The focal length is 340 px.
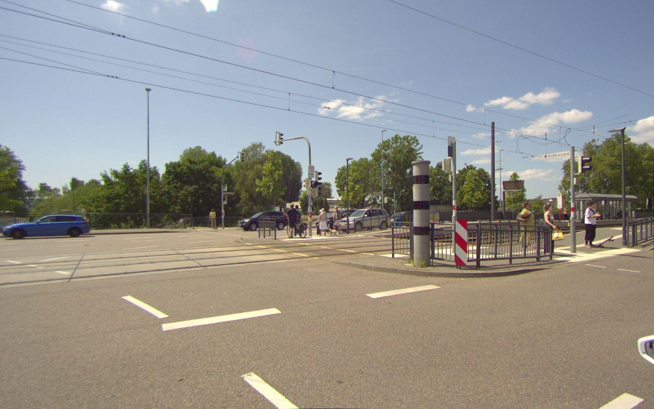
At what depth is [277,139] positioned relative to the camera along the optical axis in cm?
2268

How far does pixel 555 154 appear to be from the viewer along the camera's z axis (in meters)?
11.9

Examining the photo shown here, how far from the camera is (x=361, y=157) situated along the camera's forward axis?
75.7m

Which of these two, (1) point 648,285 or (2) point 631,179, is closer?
(1) point 648,285

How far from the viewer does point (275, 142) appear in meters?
22.7

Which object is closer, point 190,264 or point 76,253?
point 190,264

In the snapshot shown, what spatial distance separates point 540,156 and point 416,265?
8187mm

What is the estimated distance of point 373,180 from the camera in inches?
2787

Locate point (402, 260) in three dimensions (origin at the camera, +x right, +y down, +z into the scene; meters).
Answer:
(1.83, 1.30, 8.41)

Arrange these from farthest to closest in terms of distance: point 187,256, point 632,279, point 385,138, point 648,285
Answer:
point 385,138 → point 187,256 → point 632,279 → point 648,285

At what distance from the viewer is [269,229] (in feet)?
54.3

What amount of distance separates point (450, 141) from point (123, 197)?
5216 centimetres

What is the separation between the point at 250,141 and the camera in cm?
6533

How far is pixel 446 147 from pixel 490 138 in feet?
71.9

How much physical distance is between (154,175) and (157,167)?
58.0 inches

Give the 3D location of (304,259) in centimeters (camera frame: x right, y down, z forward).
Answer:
(-65, 135, 887)

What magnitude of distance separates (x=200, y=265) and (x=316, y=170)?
444 inches

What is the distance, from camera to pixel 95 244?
45.1 ft

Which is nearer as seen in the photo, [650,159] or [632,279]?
[632,279]

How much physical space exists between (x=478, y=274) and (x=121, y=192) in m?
56.5

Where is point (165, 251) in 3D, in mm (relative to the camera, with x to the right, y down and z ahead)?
(-5268, 1369, 10771)

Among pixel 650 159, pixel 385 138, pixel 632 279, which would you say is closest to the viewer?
pixel 632 279

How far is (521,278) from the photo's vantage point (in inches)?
270
